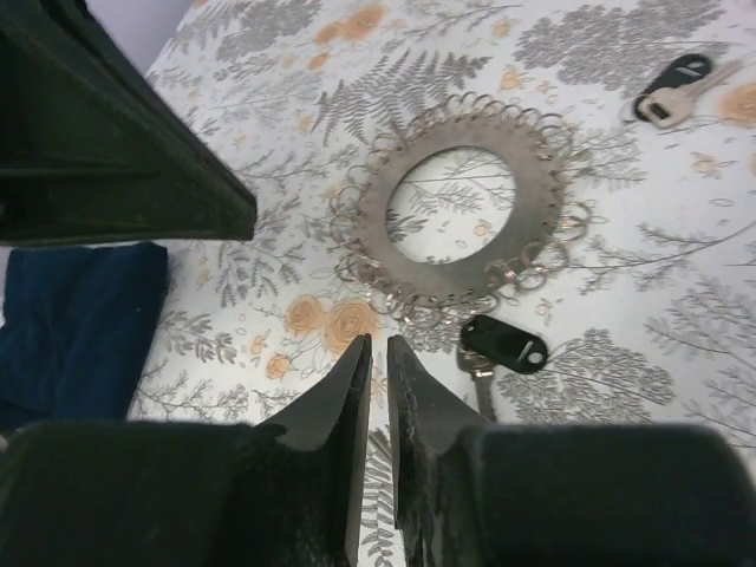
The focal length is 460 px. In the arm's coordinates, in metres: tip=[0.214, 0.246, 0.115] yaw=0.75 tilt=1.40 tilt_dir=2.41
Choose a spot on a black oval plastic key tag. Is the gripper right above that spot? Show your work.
Black oval plastic key tag: at (510, 347)
Where the gripper would land: (482, 418)
Error right in the picture ≈ 0.019 m
Error up in the picture ≈ 0.034 m
Picture right, in the arm's axes = (cos(yaw), sin(yaw)) = (cos(0.75), sin(0.75)) = (0.732, 0.682)
Picture up, in the arm's axes = (-sin(yaw), cos(yaw)) = (-0.682, 0.732)
Move = error right × picture right + error up × picture up = 0.019 × (0.732, 0.682) + 0.034 × (-0.682, 0.732) = (-0.009, 0.038) m
Target = tip + move = (0.214, 0.246) + (-0.009, 0.038) = (0.205, 0.284) m
Length of the move = √((-0.009)² + 0.038²) = 0.039 m
Lined up (within 0.02 m)? 0.039 ≥ 0.02, so no
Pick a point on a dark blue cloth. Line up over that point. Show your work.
Dark blue cloth: at (83, 307)
Where the gripper would land: (482, 418)
Error right in the picture ≈ -0.320 m
Error up in the picture ≈ 0.117 m
Picture right, in the arm's axes = (cos(yaw), sin(yaw)) = (cos(0.75), sin(0.75)) = (0.732, 0.682)
Picture up, in the arm's axes = (-sin(yaw), cos(yaw)) = (-0.682, 0.732)
Move = error right × picture right + error up × picture up = -0.320 × (0.732, 0.682) + 0.117 × (-0.682, 0.732) = (-0.314, -0.133) m
Target = tip + move = (0.214, 0.246) + (-0.314, -0.133) = (-0.100, 0.113) m
Length of the move = √((-0.314)² + (-0.133)²) = 0.341 m
Lined up before the move (within 0.02 m)? 0.341 ≥ 0.02, so no
